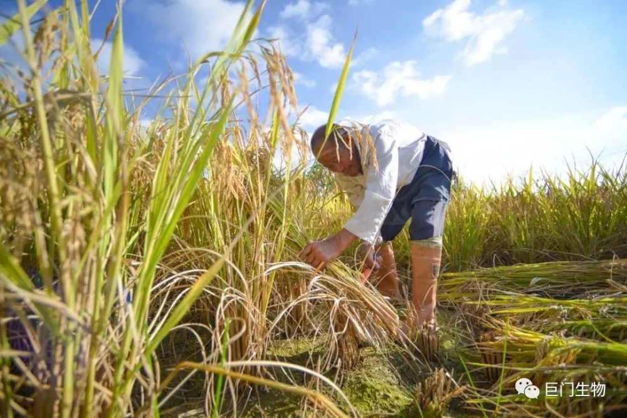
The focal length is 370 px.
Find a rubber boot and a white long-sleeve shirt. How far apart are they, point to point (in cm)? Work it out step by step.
Rubber boot: at (426, 278), depth ≈ 165.0 cm
White long-sleeve shirt: at (382, 180), depth ≈ 150.0 cm
Gap across the image ≈ 47.9 cm
Depth gap = 165.0 - 150.0 = 15.0 cm
Distance = √(gap across the image² + depth gap²) = √(47.9² + 15.0²) = 50.2 cm
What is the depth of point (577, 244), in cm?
219.1
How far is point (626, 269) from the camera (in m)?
1.691
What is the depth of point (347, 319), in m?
1.223
